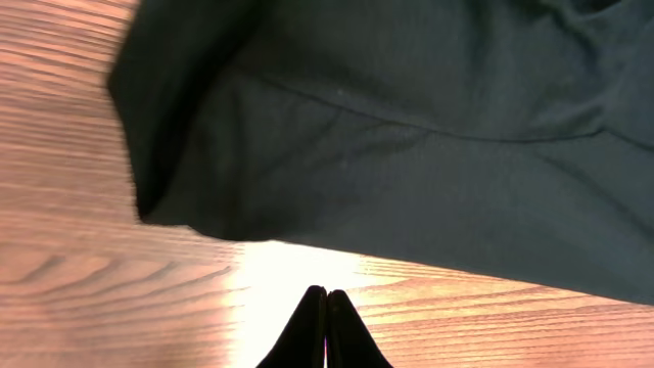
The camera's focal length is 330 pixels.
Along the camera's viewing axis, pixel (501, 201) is 8.1 inches out.
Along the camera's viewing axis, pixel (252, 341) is 9.2 inches out.
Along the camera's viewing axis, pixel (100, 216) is 7.0 inches out.
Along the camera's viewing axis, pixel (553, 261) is 9.2 inches out.
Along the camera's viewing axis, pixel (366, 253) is 8.3 inches out.
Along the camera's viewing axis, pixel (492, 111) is 7.0 inches out.
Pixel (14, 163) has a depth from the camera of 6.3 inches.
